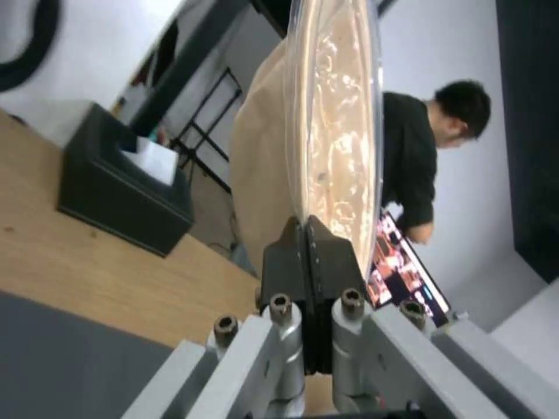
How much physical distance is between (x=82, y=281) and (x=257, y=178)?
0.348m

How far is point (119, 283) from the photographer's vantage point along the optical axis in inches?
17.41

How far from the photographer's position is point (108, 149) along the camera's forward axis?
1.413ft

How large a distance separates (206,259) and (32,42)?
43.5 cm

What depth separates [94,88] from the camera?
0.459 m

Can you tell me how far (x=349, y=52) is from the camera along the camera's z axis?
0.578 feet

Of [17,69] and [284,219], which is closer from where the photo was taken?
[284,219]

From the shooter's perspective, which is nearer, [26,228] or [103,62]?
[26,228]

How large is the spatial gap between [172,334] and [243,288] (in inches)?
11.44

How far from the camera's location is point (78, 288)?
1.256 ft

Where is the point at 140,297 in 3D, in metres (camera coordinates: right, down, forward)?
(-0.226, 0.102, 0.460)

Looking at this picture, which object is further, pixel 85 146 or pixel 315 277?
pixel 85 146

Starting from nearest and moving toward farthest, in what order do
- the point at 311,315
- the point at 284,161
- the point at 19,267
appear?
the point at 311,315
the point at 284,161
the point at 19,267

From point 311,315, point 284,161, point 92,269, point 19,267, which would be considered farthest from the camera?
point 92,269

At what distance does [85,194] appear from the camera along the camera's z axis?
42.0 cm

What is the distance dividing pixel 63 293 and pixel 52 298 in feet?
0.050

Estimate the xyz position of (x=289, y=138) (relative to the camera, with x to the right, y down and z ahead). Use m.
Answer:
(0.006, -0.030, 0.151)

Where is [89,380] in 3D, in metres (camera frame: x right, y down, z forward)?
(-0.227, 0.149, 0.335)

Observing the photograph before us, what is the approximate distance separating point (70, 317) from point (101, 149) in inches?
7.19

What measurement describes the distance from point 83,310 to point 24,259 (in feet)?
0.270

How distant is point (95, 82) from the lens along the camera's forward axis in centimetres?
45.6

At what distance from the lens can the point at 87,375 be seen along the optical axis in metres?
0.337

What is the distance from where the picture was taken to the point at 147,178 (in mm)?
476
